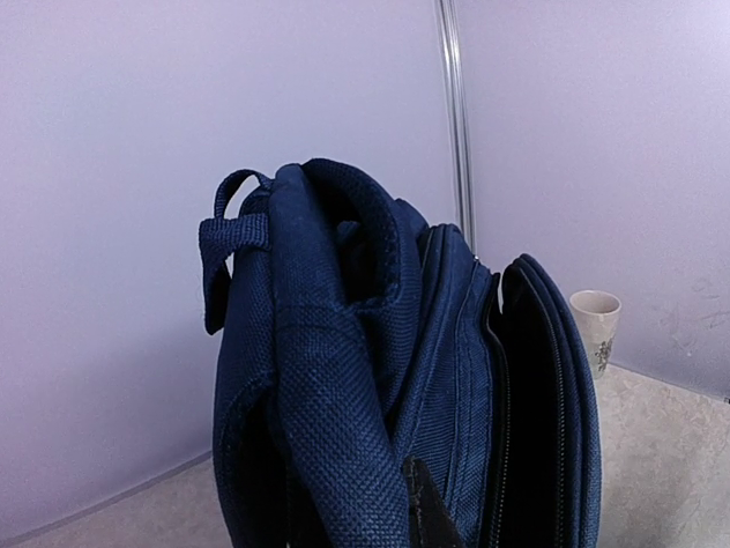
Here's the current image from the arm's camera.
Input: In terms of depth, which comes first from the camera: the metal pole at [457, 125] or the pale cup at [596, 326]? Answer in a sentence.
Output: The nearer to the camera, of the metal pole at [457, 125] and the pale cup at [596, 326], is the pale cup.
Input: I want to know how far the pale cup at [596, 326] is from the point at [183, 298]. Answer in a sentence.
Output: Going straight from the pale cup at [596, 326] to the point at [183, 298] covers 63.7 centimeters.
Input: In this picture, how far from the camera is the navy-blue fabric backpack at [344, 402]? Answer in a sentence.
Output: Looking through the camera, the navy-blue fabric backpack at [344, 402] is about 6.7 centimeters away.
